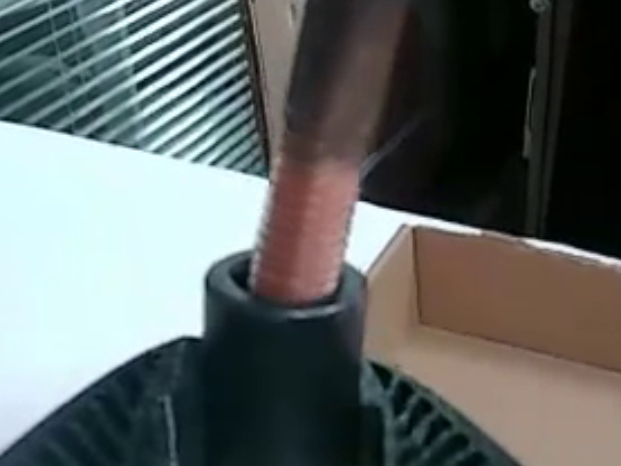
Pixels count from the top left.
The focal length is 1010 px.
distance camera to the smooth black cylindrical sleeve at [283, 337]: 12.6 centimeters
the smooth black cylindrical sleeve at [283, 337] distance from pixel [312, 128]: 2.6 centimeters
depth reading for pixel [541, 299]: 39.5 centimeters
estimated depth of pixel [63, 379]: 43.6 centimeters
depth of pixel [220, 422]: 13.5 centimeters
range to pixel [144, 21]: 106.2 centimeters
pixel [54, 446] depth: 11.2 centimeters
